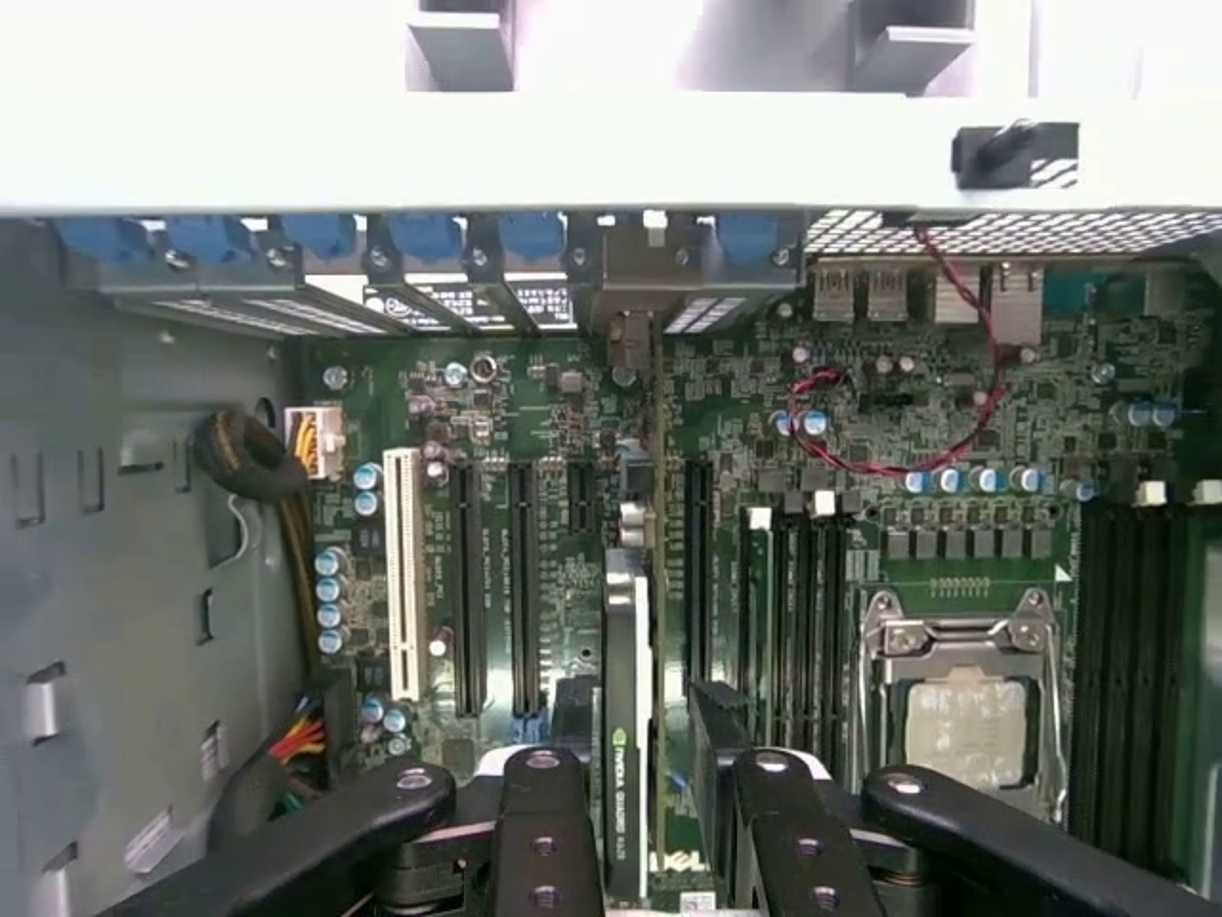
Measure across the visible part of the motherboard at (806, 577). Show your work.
Physical span ≈ 27.5 cm
Endpoints: (319, 647), (1083, 538)
Apparent span = √((1083 − 319)² + (647 − 538)²) = 772 px
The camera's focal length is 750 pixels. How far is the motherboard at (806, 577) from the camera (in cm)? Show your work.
Distance from the camera = focal length × physical span ÷ apparent span = 750 × 27.5 ÷ 772 = 26.7 cm
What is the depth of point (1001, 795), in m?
0.270
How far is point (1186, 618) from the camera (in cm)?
27.2
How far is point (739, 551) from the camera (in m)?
0.266
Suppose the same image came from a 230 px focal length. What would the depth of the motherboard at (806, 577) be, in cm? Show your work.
Distance from the camera = focal length × physical span ÷ apparent span = 230 × 27.5 ÷ 772 = 8.2 cm
